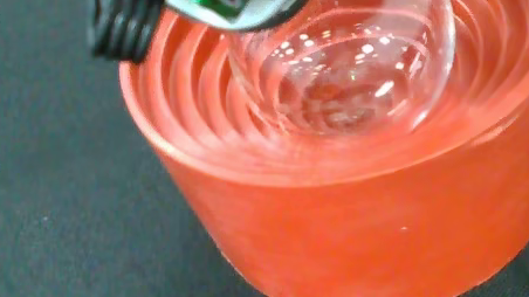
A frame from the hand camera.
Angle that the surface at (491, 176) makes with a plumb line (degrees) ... 1 deg
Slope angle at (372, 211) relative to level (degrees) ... 89 deg
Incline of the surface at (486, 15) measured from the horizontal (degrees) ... 36 deg
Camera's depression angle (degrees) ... 45 deg
